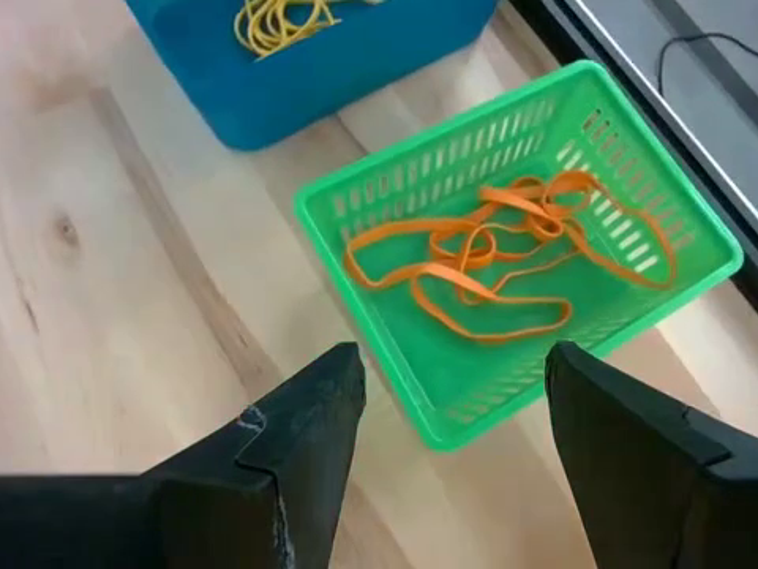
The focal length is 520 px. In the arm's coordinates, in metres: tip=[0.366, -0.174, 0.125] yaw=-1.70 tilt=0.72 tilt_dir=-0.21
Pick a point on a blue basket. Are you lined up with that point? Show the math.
Blue basket: pixel (338, 64)
Going straight down, the gripper lands at: (429, 407)
Error right in the image ≈ -0.039 m
Error up in the image ≈ 0.154 m
Image right, in the arm's axes = (cos(yaw), sin(yaw)) = (cos(-1.70), sin(-1.70)) = (-0.129, -0.992)
Image up, in the arm's axes = (-sin(yaw), cos(yaw)) = (0.992, -0.129)
Move = error right * image right + error up * image up = -0.039 * (-0.129, -0.992) + 0.154 * (0.992, -0.129) = (0.158, 0.019) m
New position = tip + move = (0.366, -0.174) + (0.158, 0.019) = (0.524, -0.155) m
Length of the move = sqrt(0.158^2 + 0.019^2) = 0.159 m
Lined up (within 0.02 m)? 0.159 >= 0.02, so no
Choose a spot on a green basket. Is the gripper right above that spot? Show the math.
Green basket: pixel (520, 237)
Going straight down, the gripper lands at: (429, 407)
Error right in the image ≈ 0.050 m
Error up in the image ≈ 0.087 m
Image right, in the arm's axes = (cos(yaw), sin(yaw)) = (cos(-1.70), sin(-1.70)) = (-0.129, -0.992)
Image up, in the arm's axes = (-sin(yaw), cos(yaw)) = (0.992, -0.129)
Move = error right * image right + error up * image up = 0.050 * (-0.129, -0.992) + 0.087 * (0.992, -0.129) = (0.080, -0.061) m
New position = tip + move = (0.366, -0.174) + (0.080, -0.061) = (0.446, -0.235) m
Length of the move = sqrt(0.080^2 + (-0.061)^2) = 0.101 m
Lined up (within 0.02 m)? 0.101 >= 0.02, so no
